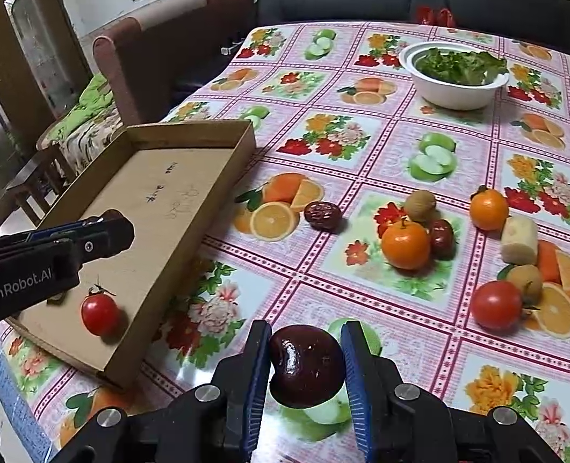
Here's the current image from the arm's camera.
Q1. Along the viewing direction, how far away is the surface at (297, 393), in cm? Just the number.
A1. 9.9

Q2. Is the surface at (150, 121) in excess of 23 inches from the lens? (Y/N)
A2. Y

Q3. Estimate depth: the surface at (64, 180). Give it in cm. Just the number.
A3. 222.0

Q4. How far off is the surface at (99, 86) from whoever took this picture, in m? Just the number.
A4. 2.042

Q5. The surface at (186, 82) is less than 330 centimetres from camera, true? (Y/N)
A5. Y

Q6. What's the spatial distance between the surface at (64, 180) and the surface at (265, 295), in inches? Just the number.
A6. 106.1

